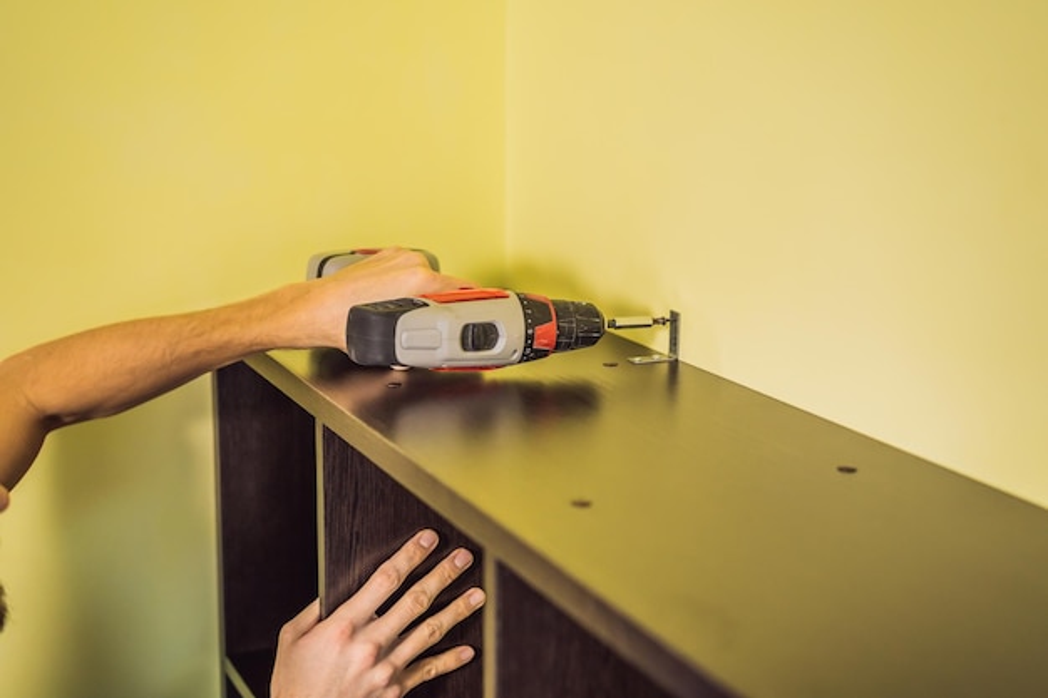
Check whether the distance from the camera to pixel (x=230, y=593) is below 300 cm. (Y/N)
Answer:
Y
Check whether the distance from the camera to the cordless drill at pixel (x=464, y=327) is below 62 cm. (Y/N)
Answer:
N
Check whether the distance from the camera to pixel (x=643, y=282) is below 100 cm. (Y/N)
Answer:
N
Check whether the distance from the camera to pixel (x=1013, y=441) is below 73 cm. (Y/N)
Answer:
N
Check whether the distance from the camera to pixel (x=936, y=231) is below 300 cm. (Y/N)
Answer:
Y
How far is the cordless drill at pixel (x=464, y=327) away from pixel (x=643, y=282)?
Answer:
about 10.8 in
